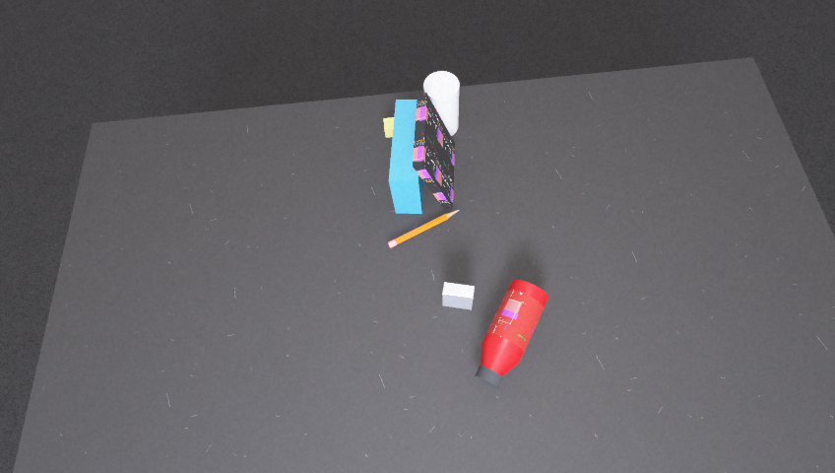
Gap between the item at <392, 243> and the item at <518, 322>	12.7 cm
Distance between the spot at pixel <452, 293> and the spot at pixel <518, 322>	8.4 cm
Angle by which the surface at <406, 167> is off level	0°
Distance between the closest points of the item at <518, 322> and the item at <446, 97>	24.7 cm
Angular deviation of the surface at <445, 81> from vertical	90°
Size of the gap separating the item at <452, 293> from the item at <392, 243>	9.1 cm
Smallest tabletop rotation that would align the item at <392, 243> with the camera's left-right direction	28°
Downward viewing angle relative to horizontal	66°
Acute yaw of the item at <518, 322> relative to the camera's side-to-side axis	62°
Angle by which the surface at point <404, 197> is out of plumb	0°
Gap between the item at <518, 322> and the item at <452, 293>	3.1 cm
